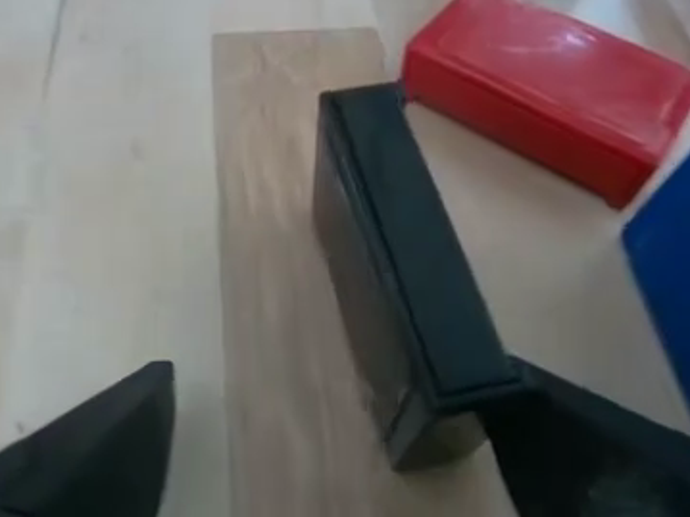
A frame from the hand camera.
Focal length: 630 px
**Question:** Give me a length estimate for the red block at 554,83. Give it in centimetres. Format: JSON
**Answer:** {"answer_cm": 6.1}

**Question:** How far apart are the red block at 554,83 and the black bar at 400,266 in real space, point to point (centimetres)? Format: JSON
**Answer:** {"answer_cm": 7.9}

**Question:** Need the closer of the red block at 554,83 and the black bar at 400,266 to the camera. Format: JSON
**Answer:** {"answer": "black bar"}

